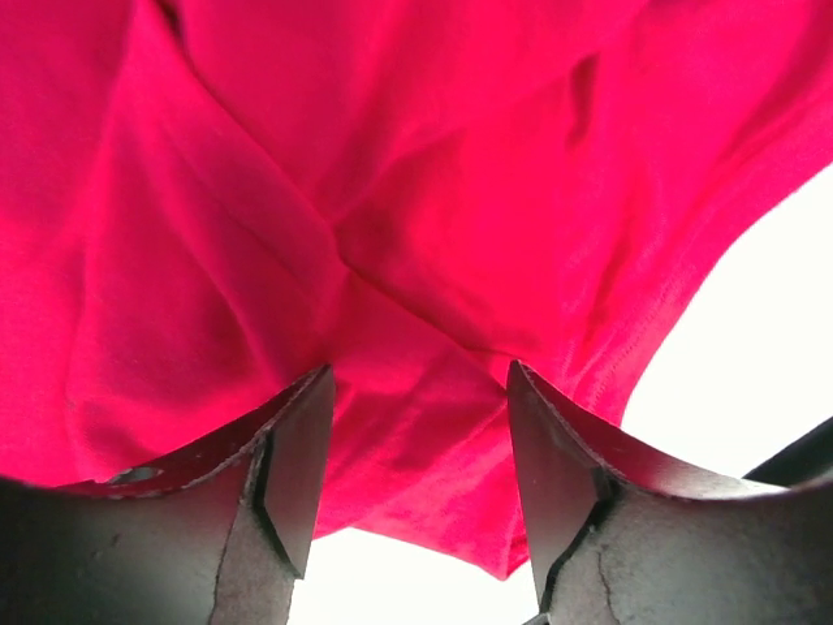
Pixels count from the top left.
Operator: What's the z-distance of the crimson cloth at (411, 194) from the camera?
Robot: ~14.2 cm
